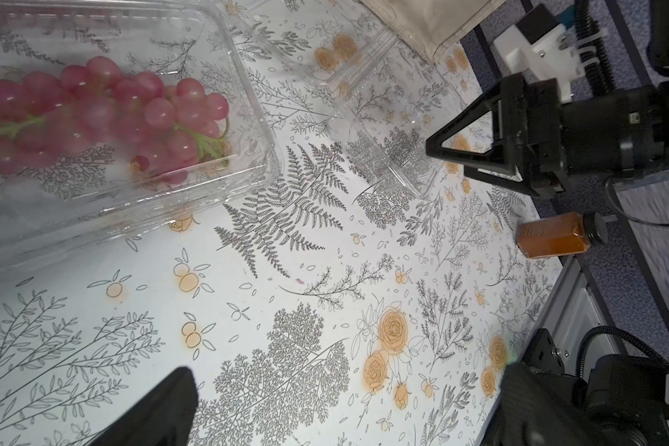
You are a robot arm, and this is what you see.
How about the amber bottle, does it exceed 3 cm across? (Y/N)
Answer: Y.
